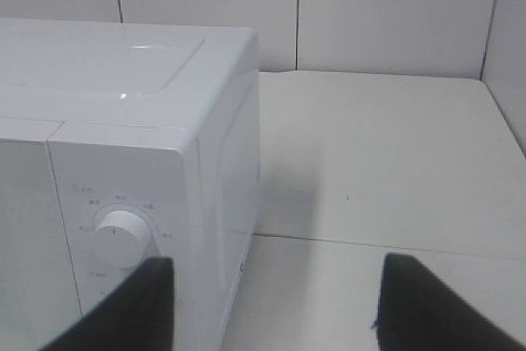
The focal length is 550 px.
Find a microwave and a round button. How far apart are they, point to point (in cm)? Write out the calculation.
Microwave: at (91, 150), depth ≈ 36.4 cm
Round button: at (123, 234), depth ≈ 37.1 cm
Offset in the image plane ≈ 5.9 cm
Depth offset = 37.1 - 36.4 = 0.7 cm
Straight-line distance = √(offset in the image plane² + depth offset²) = √(5.9² + 0.7²) = 5.9 cm
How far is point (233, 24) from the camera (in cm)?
110.7
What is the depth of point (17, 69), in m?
0.48
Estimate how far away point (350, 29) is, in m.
1.10
